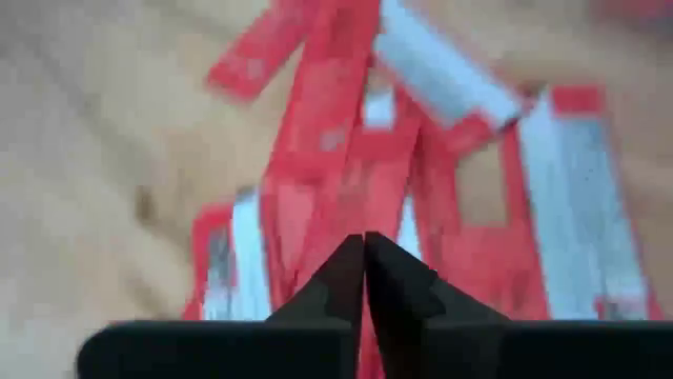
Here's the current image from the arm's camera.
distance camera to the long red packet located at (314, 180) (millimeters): 185
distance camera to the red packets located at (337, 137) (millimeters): 194
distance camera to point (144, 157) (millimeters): 226
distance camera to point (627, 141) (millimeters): 157
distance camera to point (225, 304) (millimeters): 166
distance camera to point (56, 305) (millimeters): 191
